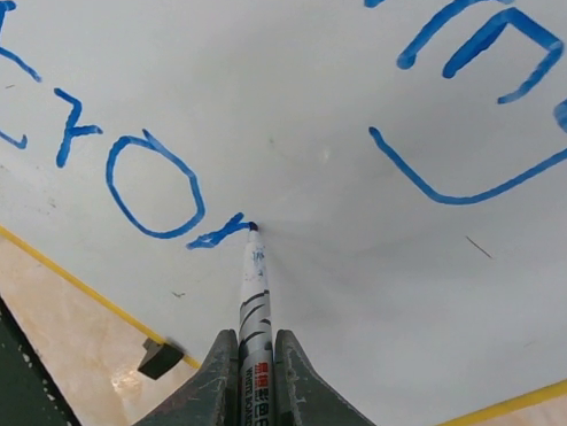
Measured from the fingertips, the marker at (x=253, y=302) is 12 mm away.
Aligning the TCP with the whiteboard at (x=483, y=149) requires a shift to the right.
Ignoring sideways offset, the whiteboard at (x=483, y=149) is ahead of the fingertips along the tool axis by 35 mm.
